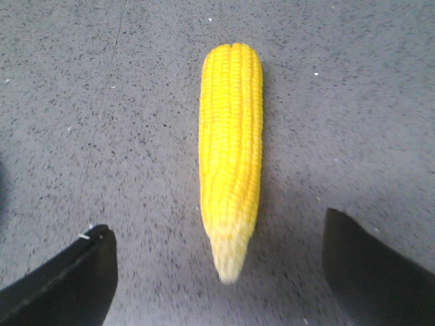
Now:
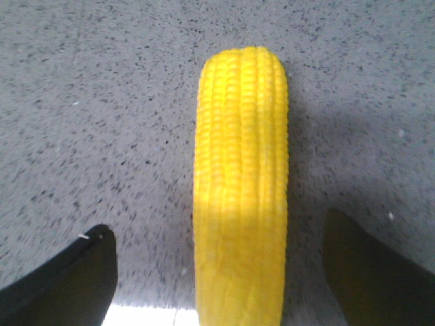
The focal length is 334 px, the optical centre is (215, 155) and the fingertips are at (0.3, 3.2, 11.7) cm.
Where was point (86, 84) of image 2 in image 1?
[121, 74]
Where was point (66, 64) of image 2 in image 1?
[107, 61]
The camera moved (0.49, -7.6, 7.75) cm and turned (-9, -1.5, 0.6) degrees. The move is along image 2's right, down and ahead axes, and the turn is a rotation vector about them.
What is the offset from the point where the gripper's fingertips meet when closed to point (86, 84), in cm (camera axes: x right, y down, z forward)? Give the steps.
In image 1: (121, 74)
Lens distortion: small
Corrected for the turn = (121, 74) rotated by (9, 1.5, -0.6) degrees = (125, 18)
Disparity in y = 18 - 84 = -66 px
Pixels from centre = 18 - 155 = -137 px
Depth = (focal length * move down - pixels from centre * move ahead) / disparity = (334 * (-7.6) - (-137) * 7.75) / (-66) = (-2538.4 - (-1061.75)) / (-66) = -1476.65 / (-66) = 22.4 cm
Right of the camera = (x - centre x) * depth / focal length = (86 - 215) * 22.4 / 334 = -8.7 cm
Down from the camera = (y - centre y) * depth / focal length = (84 - 155) * 22.4 / 334 = -4.8 cm
Offset = (right, down, depth) - fingertips = (-8.7, -4.8, 22.4) - (0.3, 3.2, 11.7) = (-9.0, -8.0, 10.7) cm
Between the fingers? no
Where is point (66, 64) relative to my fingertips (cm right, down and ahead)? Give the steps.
In image 1: (107, 61)
Lens distortion: small
Corrected for the turn = (107, 61) rotated by (9, 1.5, -0.6) degrees = (109, 4)
Disparity in y = 4 - 64 = -60 px
Pixels from centre = 4 - 155 = -151 px
Depth = (focal length * move down - pixels from centre * move ahead) / disparity = (334 * (-7.6) - (-151) * 7.75) / (-60) = (-2538.4 - (-1170.25)) / (-60) = -1368.15 / (-60) = 22.8 cm
Right of the camera = (x - centre x) * depth / focal length = (66 - 215) * 22.8 / 334 = -10.2 cm
Down from the camera = (y - centre y) * depth / focal length = (64 - 155) * 22.8 / 334 = -6.2 cm
Offset = (right, down, depth) - fingertips = (-10.2, -6.2, 22.8) - (0.3, 3.2, 11.7) = (-10.5, -9.4, 11.1) cm
Between the fingers? no
